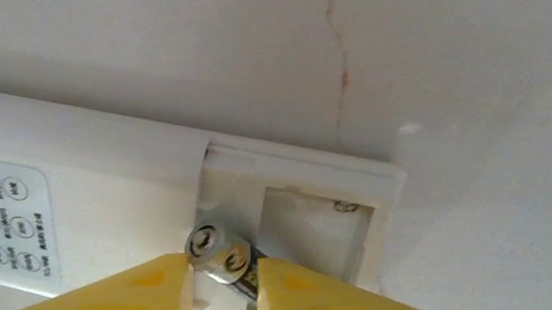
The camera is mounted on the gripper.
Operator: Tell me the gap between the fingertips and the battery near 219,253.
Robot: The gap is 0.9cm.
